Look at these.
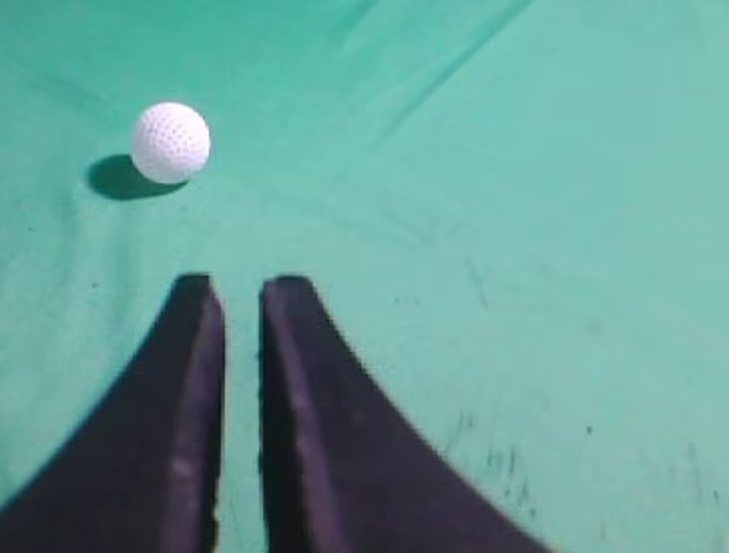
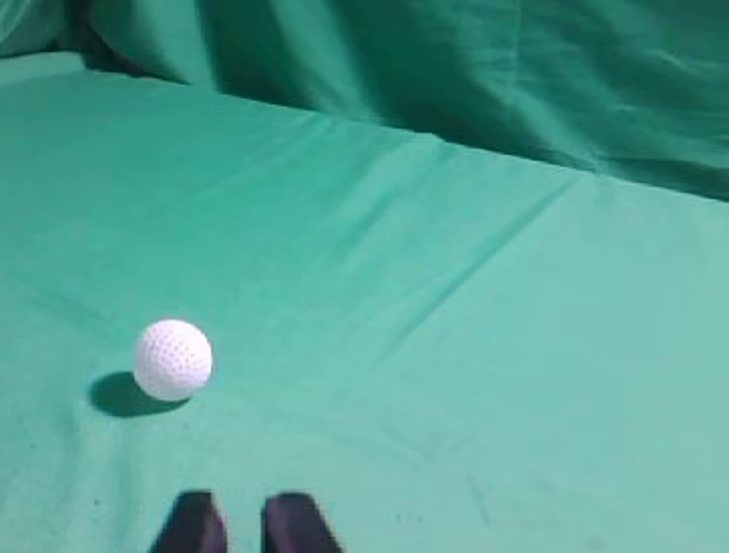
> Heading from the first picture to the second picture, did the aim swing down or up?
Up
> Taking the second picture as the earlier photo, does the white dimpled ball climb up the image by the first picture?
Yes
